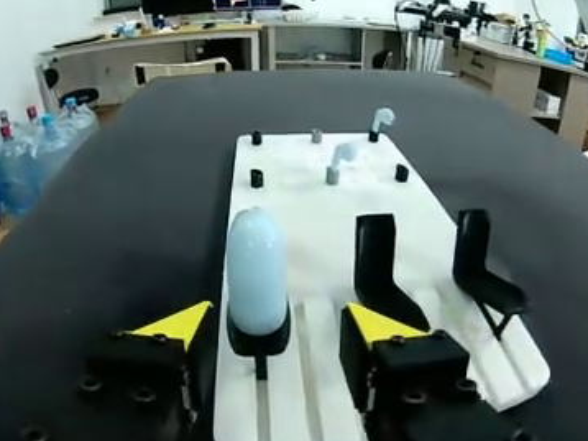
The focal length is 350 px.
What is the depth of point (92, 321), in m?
0.158
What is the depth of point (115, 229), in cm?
23.2
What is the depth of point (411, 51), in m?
2.285
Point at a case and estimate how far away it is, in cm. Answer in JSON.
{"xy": [257, 265], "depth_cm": 12.5}
